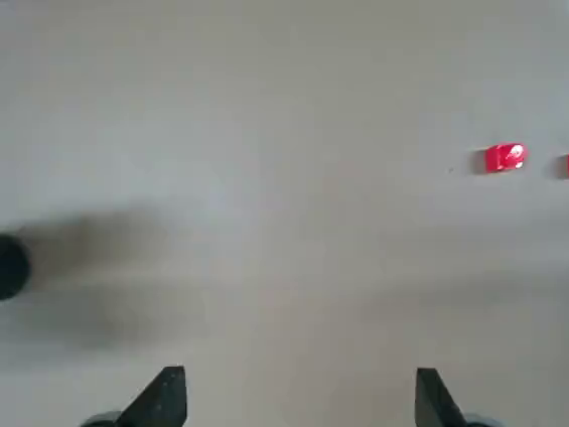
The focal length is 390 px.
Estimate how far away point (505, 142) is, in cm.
53.5
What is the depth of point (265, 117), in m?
0.534
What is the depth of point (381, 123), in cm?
53.4
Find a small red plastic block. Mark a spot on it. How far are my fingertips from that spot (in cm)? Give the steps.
Where the fingertips would meet: pixel (303, 374), depth ~ 15.6 cm
Small red plastic block: pixel (502, 156), depth ~ 51.0 cm
Forward = object depth - fingertip depth = 51.0 - 15.6 = 35.4 cm
Right of the fingertips ~ 24.2 cm
Down from the fingertips ~ -17.0 cm
Total distance = sqrt(forward**2 + right**2 + down**2) = sqrt(35.4**2 + 24.2**2 + (-17.0)**2) = 46.1 cm
